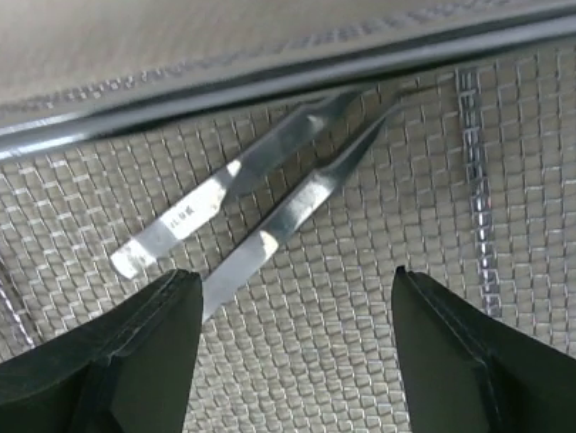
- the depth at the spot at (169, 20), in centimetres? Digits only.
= 14.4
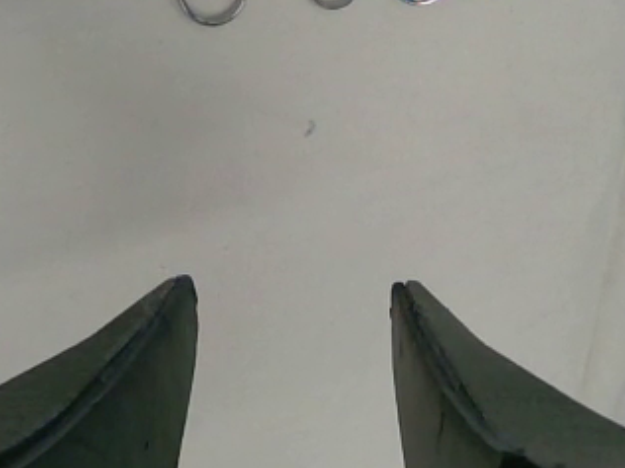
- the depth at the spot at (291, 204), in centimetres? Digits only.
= 28.0
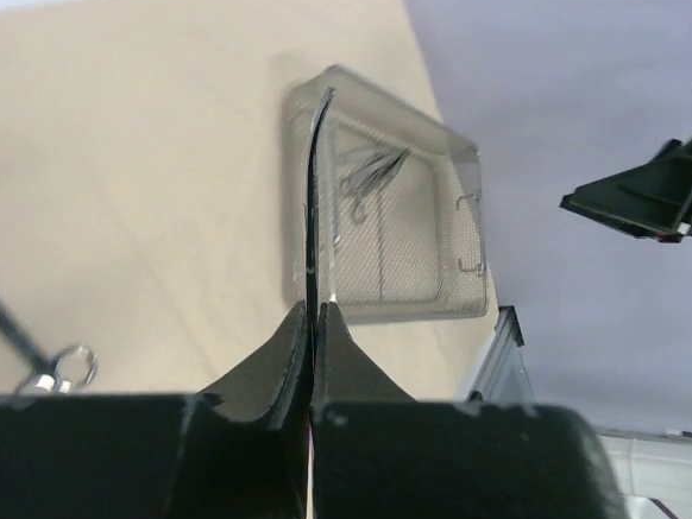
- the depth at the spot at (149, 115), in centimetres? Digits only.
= 36.0
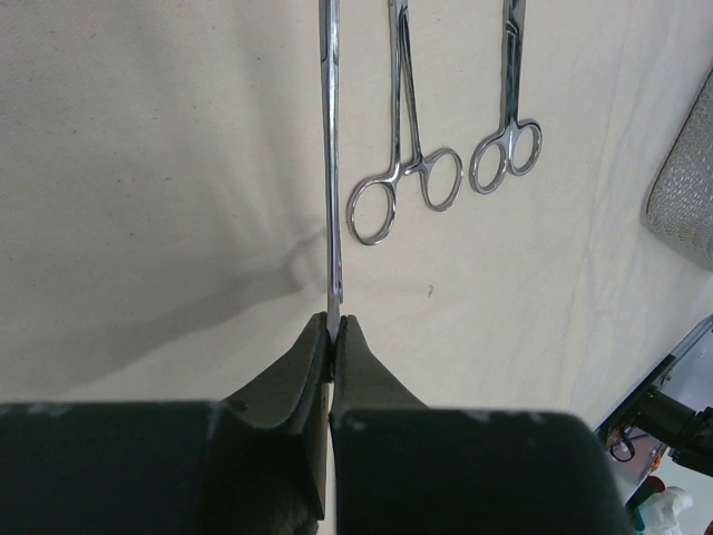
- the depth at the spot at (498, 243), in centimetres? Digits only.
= 24.3
